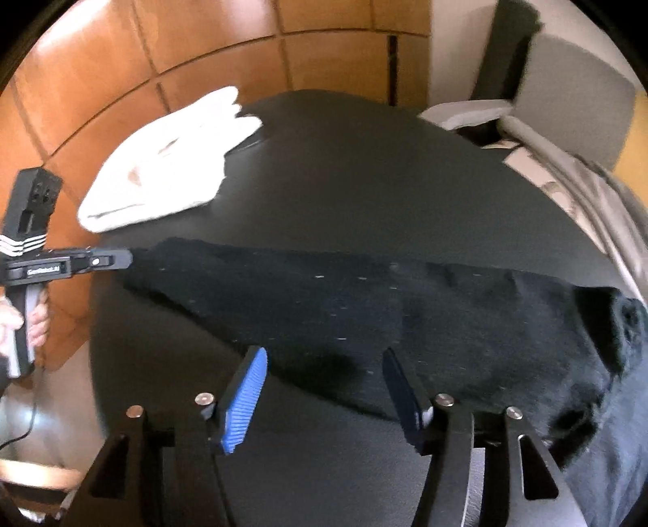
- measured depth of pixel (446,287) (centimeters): 16
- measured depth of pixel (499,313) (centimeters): 14
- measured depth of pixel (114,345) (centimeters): 16
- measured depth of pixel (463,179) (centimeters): 23
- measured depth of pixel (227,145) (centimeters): 28
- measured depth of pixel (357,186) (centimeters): 23
